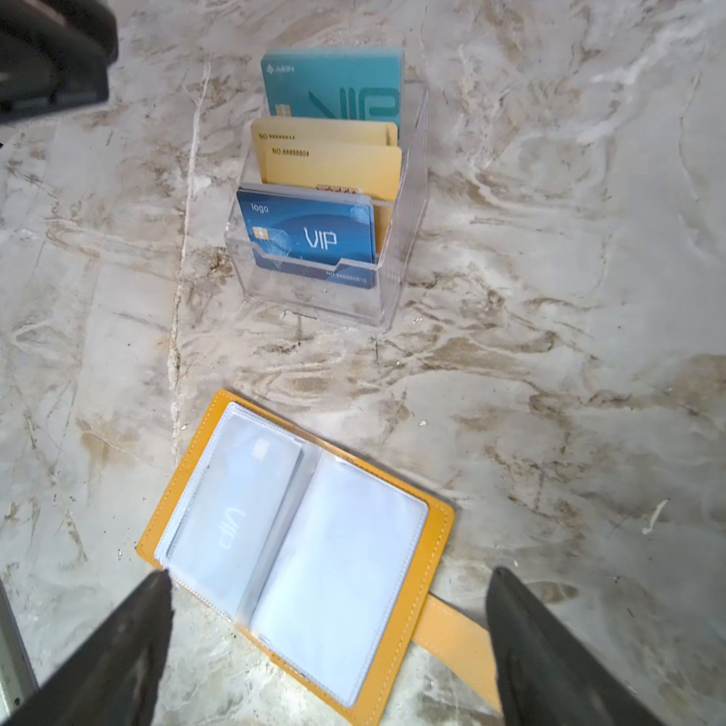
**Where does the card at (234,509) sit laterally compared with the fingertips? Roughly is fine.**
Roughly 5cm left.

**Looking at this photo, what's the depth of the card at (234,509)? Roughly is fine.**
It's about 23cm away.

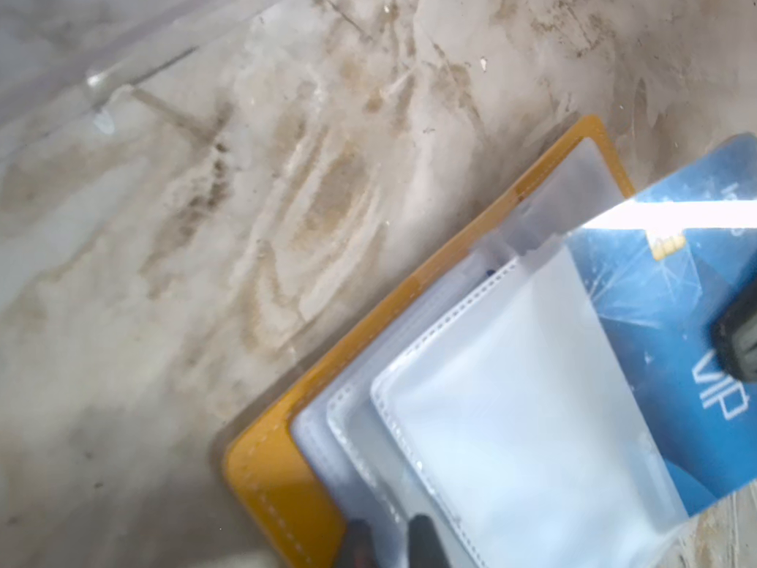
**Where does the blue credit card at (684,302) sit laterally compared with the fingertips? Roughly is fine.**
Roughly 7cm right.

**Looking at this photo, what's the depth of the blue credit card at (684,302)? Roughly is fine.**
It's about 11cm away.

